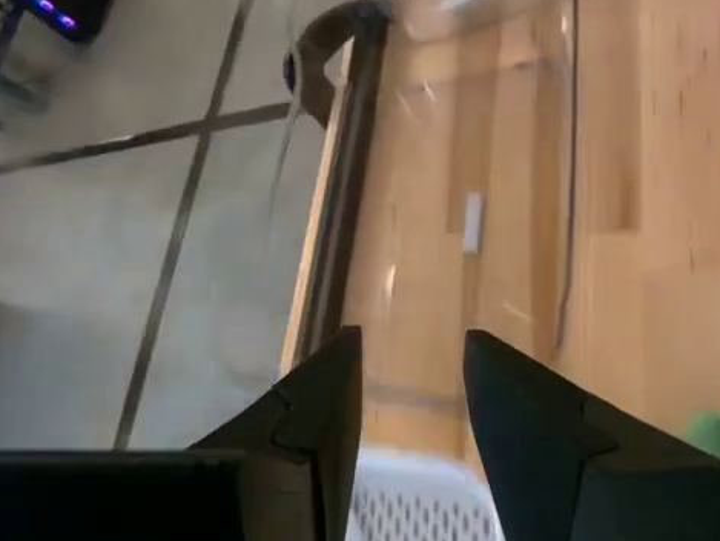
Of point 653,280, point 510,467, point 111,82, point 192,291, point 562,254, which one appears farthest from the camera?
point 111,82

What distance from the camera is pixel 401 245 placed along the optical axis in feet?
1.147

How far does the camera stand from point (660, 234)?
0.269m

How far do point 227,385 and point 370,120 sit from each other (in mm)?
1203

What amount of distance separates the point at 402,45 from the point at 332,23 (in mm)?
65

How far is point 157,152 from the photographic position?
2046 millimetres

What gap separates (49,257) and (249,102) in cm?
116.5

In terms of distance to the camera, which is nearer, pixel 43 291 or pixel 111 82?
pixel 43 291

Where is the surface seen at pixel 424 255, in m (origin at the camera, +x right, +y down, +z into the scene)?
(0.044, -0.010, 0.338)

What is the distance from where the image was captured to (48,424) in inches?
71.20

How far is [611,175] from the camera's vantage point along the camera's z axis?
29.3 centimetres

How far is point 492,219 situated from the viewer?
12.70 inches

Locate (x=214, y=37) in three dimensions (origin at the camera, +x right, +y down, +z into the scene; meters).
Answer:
(-0.623, -0.994, 2.133)

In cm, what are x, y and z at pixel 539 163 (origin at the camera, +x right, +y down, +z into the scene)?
(11.6, -6.9, 31.9)

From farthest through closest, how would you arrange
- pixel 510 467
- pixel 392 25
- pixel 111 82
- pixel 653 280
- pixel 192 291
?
pixel 111 82
pixel 192 291
pixel 392 25
pixel 653 280
pixel 510 467

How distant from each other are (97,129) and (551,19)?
2504mm

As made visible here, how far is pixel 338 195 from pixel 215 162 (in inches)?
62.33

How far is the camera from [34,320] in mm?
2082

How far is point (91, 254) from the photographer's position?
6.706 ft

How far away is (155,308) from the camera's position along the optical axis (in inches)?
67.81

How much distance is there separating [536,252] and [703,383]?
0.110 m

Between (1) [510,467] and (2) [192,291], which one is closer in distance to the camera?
(1) [510,467]

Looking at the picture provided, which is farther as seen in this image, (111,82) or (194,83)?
(111,82)
